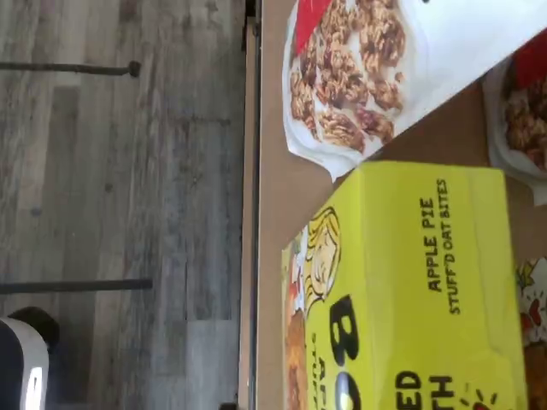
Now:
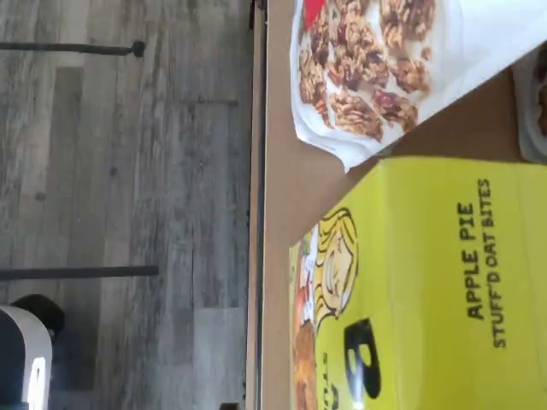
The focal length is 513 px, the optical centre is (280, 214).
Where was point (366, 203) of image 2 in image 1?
[347, 200]
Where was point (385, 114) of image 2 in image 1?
[366, 129]
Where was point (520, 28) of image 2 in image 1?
[472, 57]
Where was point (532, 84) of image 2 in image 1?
[499, 103]
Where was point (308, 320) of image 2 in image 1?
[299, 309]
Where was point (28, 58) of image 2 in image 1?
[26, 78]
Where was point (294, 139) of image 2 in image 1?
[286, 153]
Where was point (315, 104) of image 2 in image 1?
[305, 120]
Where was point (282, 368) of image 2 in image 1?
[276, 359]
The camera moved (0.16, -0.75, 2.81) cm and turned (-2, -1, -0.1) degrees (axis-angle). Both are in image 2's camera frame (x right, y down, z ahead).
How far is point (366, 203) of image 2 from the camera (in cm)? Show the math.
In image 1: (347, 200)
Lens distortion: small
Corrected for the turn = (347, 200) rotated by (2, 1, 0.1) degrees = (356, 182)
Shift in y = 182 - 203 = -21 px
Pixels from centre = 182 - 214 = -32 px
Depth = (focal length · move down - pixels from centre · move ahead) / shift = (513 · (-0.75) - (-32) · 2.81) / (-21) = (-384.75 - (-89.92)) / (-21) = -294.83 / (-21) = 14.0 cm
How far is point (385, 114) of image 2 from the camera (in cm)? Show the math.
In image 1: (366, 129)
Lens distortion: small
Corrected for the turn = (366, 129) rotated by (2, 1, 0.1) degrees = (376, 110)
Shift in x = 376 - 385 = -9 px, too small to triangulate
Depth by eye ≈ 22.3 cm
